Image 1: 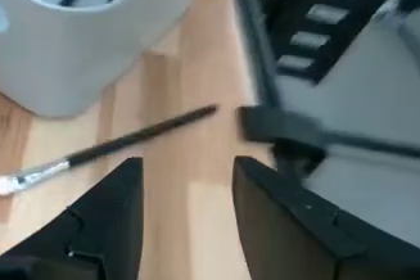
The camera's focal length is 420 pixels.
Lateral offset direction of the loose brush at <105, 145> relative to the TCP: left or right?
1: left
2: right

1

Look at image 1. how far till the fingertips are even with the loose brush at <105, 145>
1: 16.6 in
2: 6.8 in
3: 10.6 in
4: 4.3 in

4

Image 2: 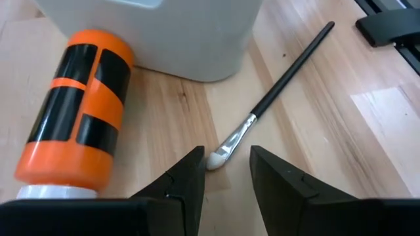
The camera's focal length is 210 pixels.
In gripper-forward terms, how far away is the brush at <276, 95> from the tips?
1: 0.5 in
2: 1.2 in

2

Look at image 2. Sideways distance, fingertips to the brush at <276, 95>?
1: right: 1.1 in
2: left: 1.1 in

1

